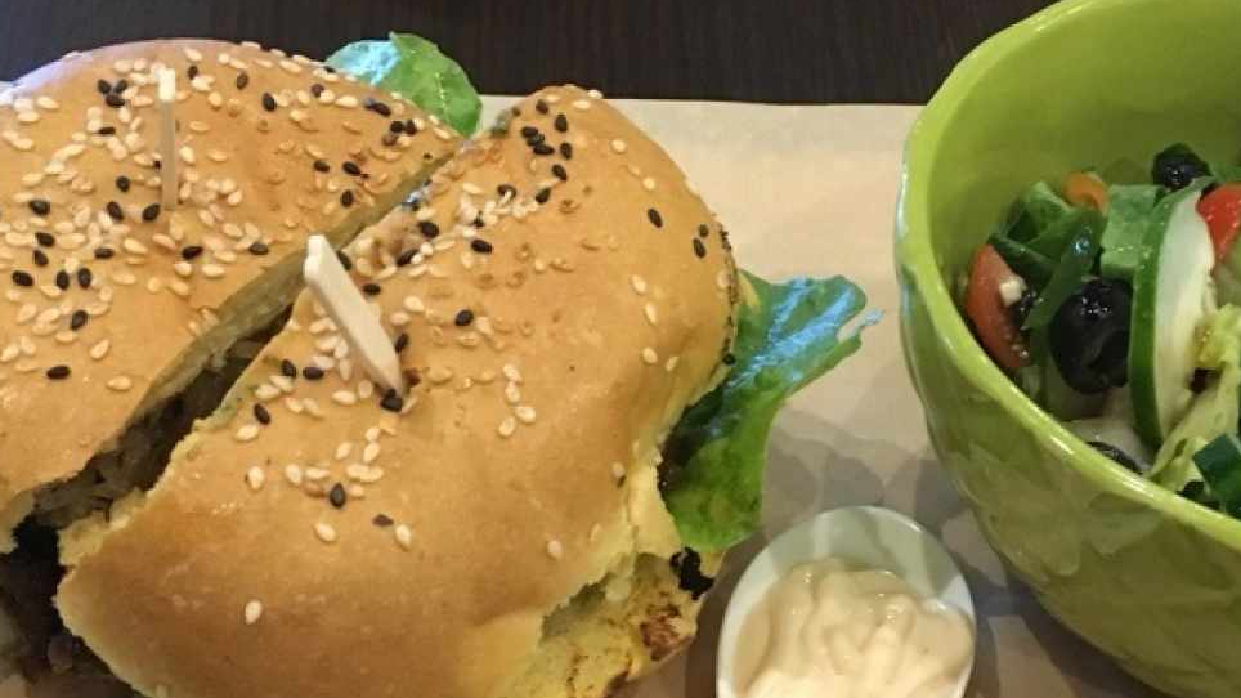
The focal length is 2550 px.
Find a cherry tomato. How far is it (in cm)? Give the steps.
Position in the image: (994, 311)
Endpoints: (979, 246), (1008, 370)
Size in pixels = √((1008 - 979)² + (370 - 246)²) = 127 px
Actual size ≈ 2.3 cm
Distance from the camera = focal length · actual size / size in pixels = 2550 · 2.3 / 127 = 46.2 cm
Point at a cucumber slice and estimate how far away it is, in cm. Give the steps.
Position in the image: (1170, 314)
Endpoints: (1154, 446), (1186, 188)
Size in pixels = √((1186 - 1154)² + (446 - 188)²) = 260 px
Actual size ≈ 4.5 cm
Distance from the camera = focal length · actual size / size in pixels = 2550 · 4.5 / 260 = 44.1 cm
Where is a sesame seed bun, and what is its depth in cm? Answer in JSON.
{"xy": [438, 482], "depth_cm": 42.8}
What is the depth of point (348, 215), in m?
0.473
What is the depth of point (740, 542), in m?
0.487
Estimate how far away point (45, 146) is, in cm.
46.6
